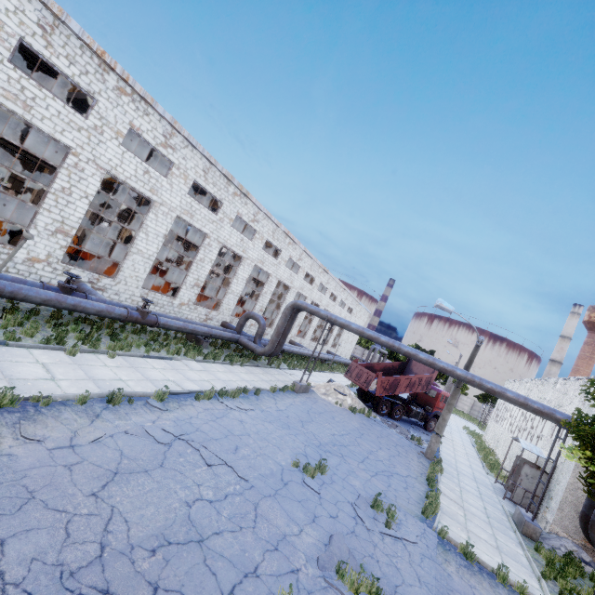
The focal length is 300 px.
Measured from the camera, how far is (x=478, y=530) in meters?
10.8

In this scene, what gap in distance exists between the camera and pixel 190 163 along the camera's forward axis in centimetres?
1836

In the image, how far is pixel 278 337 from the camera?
20047mm

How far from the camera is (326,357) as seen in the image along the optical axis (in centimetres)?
3722

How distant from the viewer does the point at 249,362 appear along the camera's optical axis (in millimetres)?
20766

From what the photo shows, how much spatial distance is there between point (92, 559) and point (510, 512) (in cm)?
1811

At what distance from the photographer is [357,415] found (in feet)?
65.2

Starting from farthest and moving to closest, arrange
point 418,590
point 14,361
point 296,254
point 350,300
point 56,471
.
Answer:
1. point 350,300
2. point 296,254
3. point 14,361
4. point 418,590
5. point 56,471

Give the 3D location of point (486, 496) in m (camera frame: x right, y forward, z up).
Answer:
(9.67, 15.20, -10.19)

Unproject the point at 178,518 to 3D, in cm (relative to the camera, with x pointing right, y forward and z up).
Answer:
(-222, 556, -413)

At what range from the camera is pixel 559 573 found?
9.84 m

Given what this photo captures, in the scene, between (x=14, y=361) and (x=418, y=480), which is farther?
(x=418, y=480)

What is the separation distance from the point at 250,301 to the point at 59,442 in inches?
2056

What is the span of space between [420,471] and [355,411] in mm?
5840

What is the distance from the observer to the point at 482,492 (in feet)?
51.2

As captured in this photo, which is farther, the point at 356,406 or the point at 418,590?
the point at 356,406

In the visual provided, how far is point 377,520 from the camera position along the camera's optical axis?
28.0 feet

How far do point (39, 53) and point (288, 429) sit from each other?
17.9 m

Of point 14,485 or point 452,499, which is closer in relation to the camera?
point 14,485

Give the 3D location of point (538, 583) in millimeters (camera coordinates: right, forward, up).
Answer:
(7419, 9148, -8791)

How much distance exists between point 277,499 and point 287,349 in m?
20.4

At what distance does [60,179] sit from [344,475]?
17.3m

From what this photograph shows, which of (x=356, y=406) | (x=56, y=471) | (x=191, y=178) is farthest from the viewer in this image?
(x=356, y=406)
